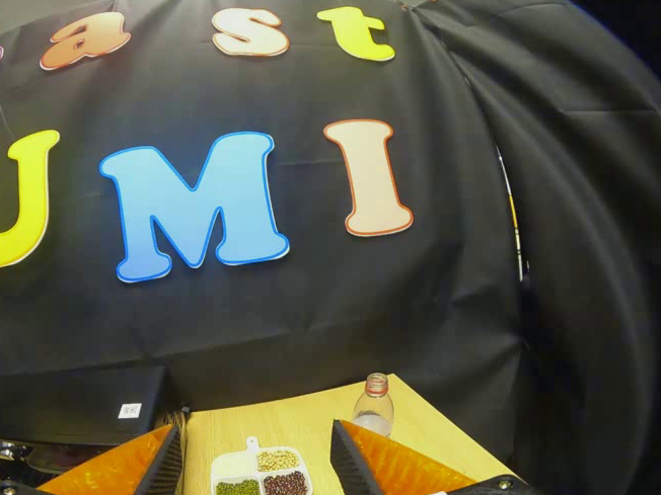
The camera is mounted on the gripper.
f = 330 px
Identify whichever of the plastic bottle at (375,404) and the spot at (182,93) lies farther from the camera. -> the spot at (182,93)
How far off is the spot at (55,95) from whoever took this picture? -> 0.435 meters
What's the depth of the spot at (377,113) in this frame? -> 0.690 meters
